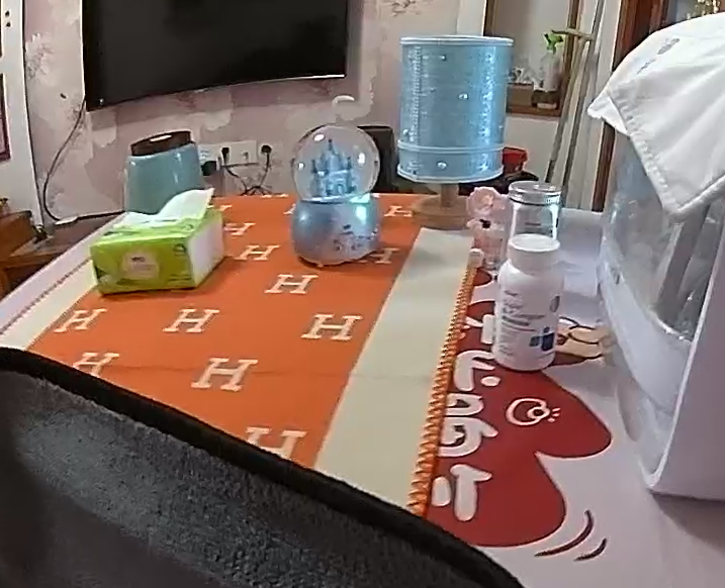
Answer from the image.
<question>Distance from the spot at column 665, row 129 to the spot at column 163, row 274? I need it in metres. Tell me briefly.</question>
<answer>I get 0.547 m.</answer>
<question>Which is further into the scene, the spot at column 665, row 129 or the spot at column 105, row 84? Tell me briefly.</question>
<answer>The spot at column 105, row 84, it's more distant.</answer>
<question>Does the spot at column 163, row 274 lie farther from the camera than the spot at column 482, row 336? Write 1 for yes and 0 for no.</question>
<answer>1</answer>
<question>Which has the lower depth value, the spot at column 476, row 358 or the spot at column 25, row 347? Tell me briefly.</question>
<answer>The nearer one is the spot at column 476, row 358.</answer>
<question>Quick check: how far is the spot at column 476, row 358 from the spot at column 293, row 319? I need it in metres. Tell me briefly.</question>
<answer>Roughly 0.180 m in a straight line.</answer>
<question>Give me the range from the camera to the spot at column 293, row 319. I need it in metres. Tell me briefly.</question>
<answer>It's about 0.583 m away.</answer>
